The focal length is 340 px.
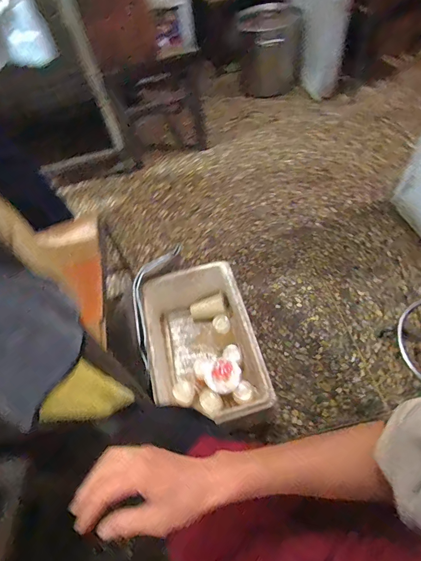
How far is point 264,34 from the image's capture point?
67.64 inches

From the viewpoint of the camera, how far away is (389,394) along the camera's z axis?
3.310 feet

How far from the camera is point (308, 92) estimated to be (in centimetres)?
178.3

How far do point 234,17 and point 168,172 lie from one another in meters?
1.020

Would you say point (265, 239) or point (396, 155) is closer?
point (265, 239)

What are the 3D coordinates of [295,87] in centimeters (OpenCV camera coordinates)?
(46.4, -106.1, 181.7)

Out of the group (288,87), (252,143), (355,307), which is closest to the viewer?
(355,307)

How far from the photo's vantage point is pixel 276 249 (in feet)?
4.299

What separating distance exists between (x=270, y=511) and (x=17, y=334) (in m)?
0.425

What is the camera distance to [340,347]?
1.090 metres

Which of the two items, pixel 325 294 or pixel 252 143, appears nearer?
pixel 325 294

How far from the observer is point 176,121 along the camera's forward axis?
165.8 centimetres

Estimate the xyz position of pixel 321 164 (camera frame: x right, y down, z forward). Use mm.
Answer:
(520, -549, 1581)

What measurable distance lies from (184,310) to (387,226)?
849mm

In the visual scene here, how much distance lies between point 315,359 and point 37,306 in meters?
0.910

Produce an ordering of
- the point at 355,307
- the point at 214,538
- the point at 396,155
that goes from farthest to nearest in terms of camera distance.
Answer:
the point at 396,155, the point at 355,307, the point at 214,538

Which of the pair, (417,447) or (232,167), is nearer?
(417,447)

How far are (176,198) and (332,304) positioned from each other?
0.762m

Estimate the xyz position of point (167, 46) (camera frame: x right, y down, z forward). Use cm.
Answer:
(-18.5, -100.5, 140.4)

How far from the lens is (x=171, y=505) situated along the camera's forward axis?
1.243 ft

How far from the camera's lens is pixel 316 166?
1571 millimetres

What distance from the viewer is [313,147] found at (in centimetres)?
162.2

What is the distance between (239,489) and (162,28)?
162.3 cm
